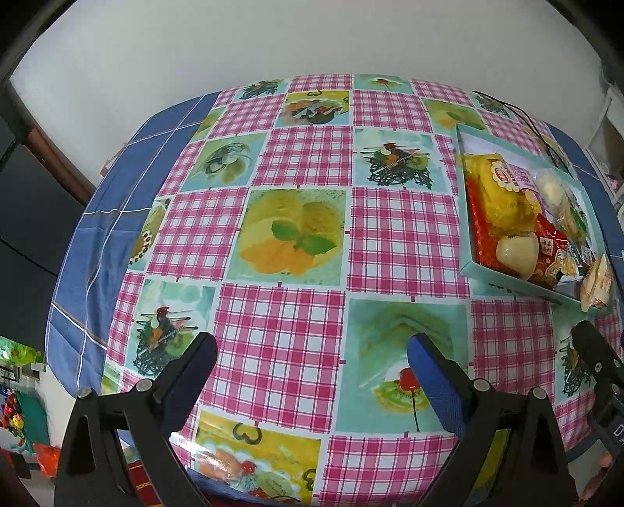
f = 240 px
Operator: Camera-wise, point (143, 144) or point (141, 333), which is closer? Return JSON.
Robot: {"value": "point (141, 333)"}
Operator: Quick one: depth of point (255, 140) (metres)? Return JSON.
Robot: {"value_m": 0.316}
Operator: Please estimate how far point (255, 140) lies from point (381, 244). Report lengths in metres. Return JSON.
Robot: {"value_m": 0.244}
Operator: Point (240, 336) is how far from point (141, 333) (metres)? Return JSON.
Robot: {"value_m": 0.133}
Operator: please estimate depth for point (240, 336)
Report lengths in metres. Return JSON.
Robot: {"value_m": 0.204}
